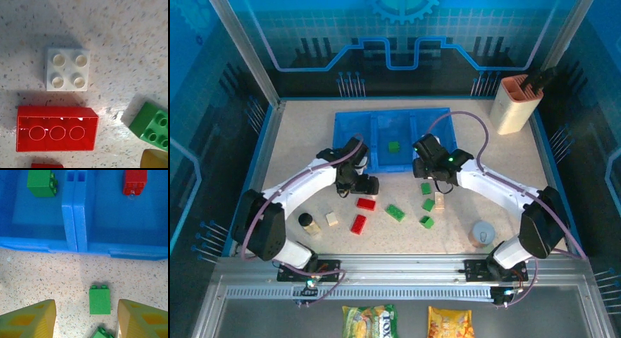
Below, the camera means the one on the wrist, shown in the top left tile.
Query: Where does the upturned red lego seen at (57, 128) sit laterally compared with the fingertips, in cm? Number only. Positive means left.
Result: +0.2
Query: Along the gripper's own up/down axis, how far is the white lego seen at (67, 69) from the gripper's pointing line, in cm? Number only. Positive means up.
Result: +2.2
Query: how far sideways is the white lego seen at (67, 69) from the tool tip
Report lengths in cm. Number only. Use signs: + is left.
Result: -0.5
